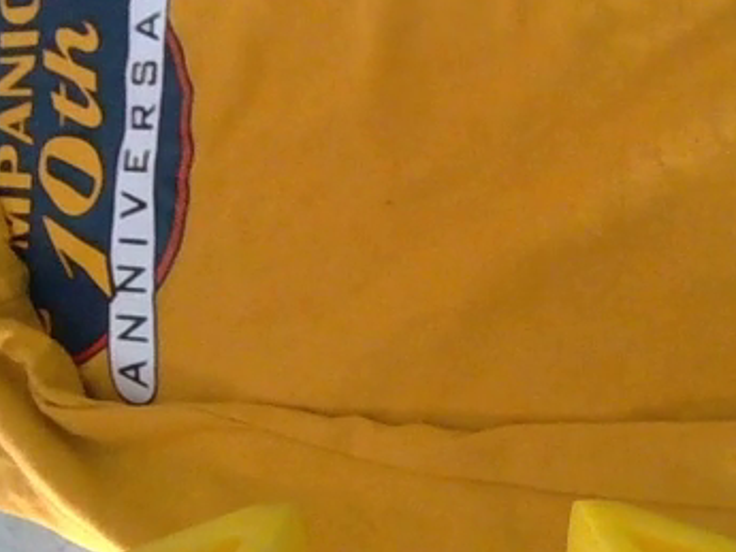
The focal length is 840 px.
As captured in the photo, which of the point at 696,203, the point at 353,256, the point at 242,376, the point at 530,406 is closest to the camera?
the point at 696,203

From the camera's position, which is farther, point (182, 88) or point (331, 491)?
point (182, 88)

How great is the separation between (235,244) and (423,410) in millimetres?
80

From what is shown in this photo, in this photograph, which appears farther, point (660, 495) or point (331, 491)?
point (331, 491)

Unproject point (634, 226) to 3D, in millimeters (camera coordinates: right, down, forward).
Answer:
(63, -12, 193)

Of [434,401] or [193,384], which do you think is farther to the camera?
[193,384]

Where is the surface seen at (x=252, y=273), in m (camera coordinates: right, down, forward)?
(-0.035, -0.001, 0.257)

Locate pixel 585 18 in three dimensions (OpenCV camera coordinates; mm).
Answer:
(52, -62, 196)

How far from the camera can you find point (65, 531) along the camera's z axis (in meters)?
0.296

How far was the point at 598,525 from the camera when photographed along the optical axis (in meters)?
0.082

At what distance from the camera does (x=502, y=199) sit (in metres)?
0.211

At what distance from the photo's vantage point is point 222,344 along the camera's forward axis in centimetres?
26.5

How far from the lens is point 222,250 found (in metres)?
0.264

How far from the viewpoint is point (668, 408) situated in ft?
0.626

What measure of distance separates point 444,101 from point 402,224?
3.5cm

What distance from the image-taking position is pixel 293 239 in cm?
24.8

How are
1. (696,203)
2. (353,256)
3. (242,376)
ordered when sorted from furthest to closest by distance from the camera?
1. (242,376)
2. (353,256)
3. (696,203)

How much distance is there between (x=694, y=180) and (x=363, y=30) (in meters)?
0.099

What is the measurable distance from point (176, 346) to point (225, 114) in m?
0.077

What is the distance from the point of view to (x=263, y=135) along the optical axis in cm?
25.2

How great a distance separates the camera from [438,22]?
218mm

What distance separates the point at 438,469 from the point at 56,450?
13.5 centimetres

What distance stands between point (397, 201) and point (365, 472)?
0.248 ft
